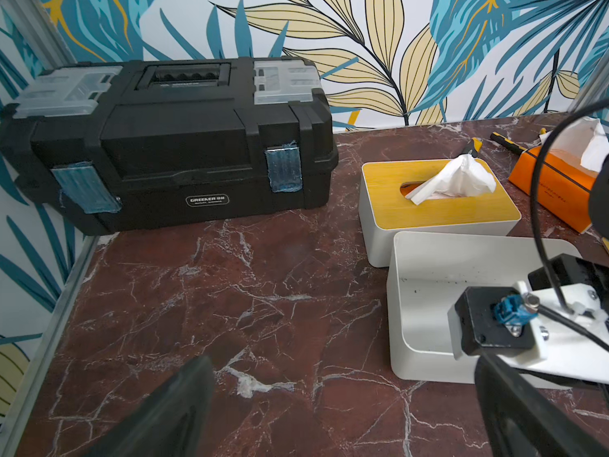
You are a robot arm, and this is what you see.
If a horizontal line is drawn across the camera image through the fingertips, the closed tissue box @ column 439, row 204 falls above it.
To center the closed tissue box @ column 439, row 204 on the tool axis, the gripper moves 13.7 centimeters right and 8.1 centimeters down.
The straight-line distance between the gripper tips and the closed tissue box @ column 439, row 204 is 32.9 centimeters.
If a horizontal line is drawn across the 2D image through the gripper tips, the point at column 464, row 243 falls above it.
